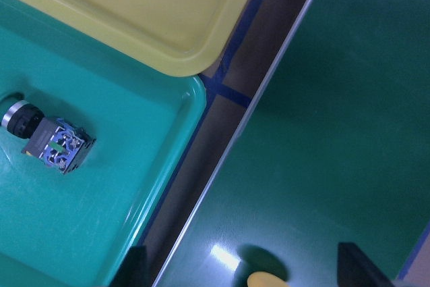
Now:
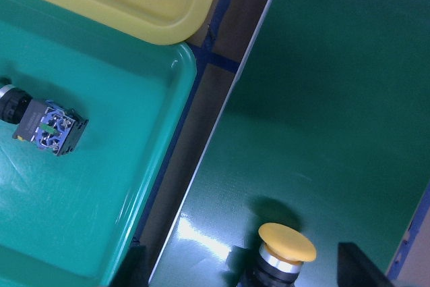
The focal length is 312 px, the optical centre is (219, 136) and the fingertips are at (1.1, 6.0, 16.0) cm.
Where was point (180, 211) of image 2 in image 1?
[183, 234]
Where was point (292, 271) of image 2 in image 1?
out of view
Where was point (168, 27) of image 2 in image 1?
[183, 60]
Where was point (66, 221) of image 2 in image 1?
[66, 234]
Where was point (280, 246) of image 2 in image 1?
out of view
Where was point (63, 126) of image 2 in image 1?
[71, 146]
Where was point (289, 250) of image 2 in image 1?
out of view
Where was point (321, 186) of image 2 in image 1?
[311, 240]
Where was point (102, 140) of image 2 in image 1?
[107, 160]
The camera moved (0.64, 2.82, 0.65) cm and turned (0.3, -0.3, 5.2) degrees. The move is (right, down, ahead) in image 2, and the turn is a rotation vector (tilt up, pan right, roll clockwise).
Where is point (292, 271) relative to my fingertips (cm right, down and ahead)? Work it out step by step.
Match in image 1: out of view, so can't triangulate
Estimated depth ≈ 19.9 cm
Right of the camera = (x − centre x) × depth ÷ focal length = (292 − 219) × 19.9 ÷ 312 = 4.7 cm
Down from the camera = (y − centre y) × depth ÷ focal length = (271 − 136) × 19.9 ÷ 312 = 8.6 cm
From the fingertips = (right, down, depth) − fingertips = (4.7, 8.6, 19.9) − (1.1, 6.0, 16.0) = (3.6, 2.6, 3.9) cm
Would closing now pinch that exact spot? no
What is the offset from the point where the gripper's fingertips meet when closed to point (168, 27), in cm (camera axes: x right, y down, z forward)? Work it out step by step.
Match in image 1: (183, 60)
Lens distortion: small
Corrected for the turn = (183, 60) rotated by (-0.3, 0.3, -5.2) degrees = (178, 65)
Disparity in y = 65 − 27 = 38 px
Pixels from centre = 65 − 136 = -71 px
Depth = (focal length × move down − pixels from centre × move ahead) ÷ disparity = (312 × 2.82 − (-71) × 0.65) ÷ 38 = (879.84 − (-46.15)) ÷ 38 = 925.99 ÷ 38 = 24.4 cm
Right of the camera = (x − centre x) × depth ÷ focal length = (168 − 219) × 24.4 ÷ 312 = -4.0 cm
Down from the camera = (y − centre y) × depth ÷ focal length = (27 − 136) × 24.4 ÷ 312 = -8.5 cm
From the fingertips = (right, down, depth) − fingertips = (-4.0, -8.5, 24.4) − (1.1, 6.0, 16.0) = (-5.1, -14.5, 8.4) cm
Would closing now pinch that exact spot? no
